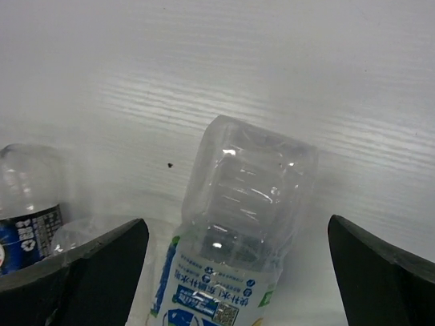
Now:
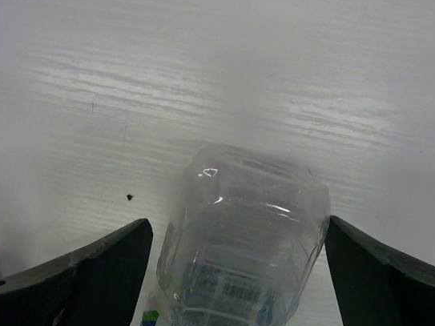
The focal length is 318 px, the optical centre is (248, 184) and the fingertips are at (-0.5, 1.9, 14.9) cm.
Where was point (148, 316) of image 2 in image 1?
[173, 242]
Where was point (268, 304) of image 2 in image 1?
[264, 237]
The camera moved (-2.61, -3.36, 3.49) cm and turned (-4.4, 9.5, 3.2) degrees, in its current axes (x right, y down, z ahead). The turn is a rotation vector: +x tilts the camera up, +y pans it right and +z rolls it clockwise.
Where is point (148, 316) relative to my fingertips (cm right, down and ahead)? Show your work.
In image 1: (173, 242)
Lens distortion: small
With the camera's turn undone = (173, 242) rotated by (4.4, -9.5, -3.2) degrees = (119, 225)
Shift in y = 225 - 316 = -91 px
Pixels from centre = 225 - 184 = 41 px
Depth = (focal length * move down - pixels from centre * move ahead) / shift = (318 * (-3.36) - 41 * 3.49) / (-91) = (-1068.48 - 143.09) / (-91) = -1211.57 / (-91) = 13.3 cm
Right of the camera = (x - centre x) * depth / focal length = (148 - 248) * 13.3 / 318 = -4.2 cm
Down from the camera = (y - centre y) * depth / focal length = (316 - 184) * 13.3 / 318 = 5.5 cm
From the fingertips = (right, down, depth) - fingertips = (-4.2, 5.5, 13.3) - (-0.5, 1.9, 14.9) = (-3.7, 3.6, -1.6) cm
Between the fingers? maybe
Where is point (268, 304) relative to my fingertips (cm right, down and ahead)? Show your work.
In image 1: (264, 237)
Lens distortion: small
With the camera's turn undone = (264, 237) rotated by (4.4, -9.5, -3.2) degrees = (213, 213)
Shift in y = 213 - 304 = -91 px
Pixels from centre = 213 - 184 = 29 px
Depth = (focal length * move down - pixels from centre * move ahead) / shift = (318 * (-3.36) - 29 * 3.49) / (-91) = (-1068.48 - 101.21) / (-91) = -1169.69 / (-91) = 12.9 cm
Right of the camera = (x - centre x) * depth / focal length = (268 - 248) * 12.9 / 318 = 0.8 cm
Down from the camera = (y - centre y) * depth / focal length = (304 - 184) * 12.9 / 318 = 4.9 cm
From the fingertips = (right, down, depth) - fingertips = (0.8, 4.9, 12.9) - (-0.5, 1.9, 14.9) = (1.3, 3.0, -2.0) cm
Between the fingers? maybe
